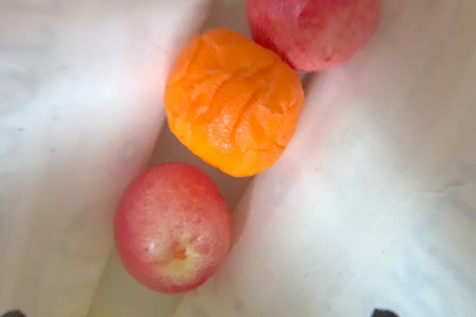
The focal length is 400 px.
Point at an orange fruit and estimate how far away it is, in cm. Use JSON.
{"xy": [236, 95], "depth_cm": 17.0}
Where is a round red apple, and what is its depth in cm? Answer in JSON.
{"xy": [173, 215], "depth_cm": 19.1}
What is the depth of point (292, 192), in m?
0.21
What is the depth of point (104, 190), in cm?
20.5
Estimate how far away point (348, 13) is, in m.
0.17
